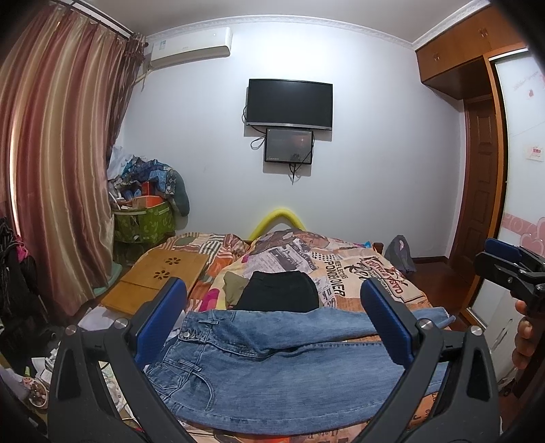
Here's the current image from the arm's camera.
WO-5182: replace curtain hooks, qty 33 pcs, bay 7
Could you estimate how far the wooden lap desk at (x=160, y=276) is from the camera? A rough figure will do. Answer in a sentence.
It's about 79 cm away.
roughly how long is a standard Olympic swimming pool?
50 metres
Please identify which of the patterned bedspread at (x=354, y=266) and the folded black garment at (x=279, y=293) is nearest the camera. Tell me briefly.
The folded black garment, by the look of it.
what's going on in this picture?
A bedroom seen from a gripper camera, with blue jeans and a folded black garment laid out on a bed with a patterned cover.
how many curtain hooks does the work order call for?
33 pcs
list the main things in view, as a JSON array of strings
["curtain", "air conditioner", "wall-mounted screens", "bed", "patterned bedspread", "jeans", "folded black garment", "wooden lap table", "wooden door", "gripper fingers"]
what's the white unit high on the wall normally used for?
cooling the room
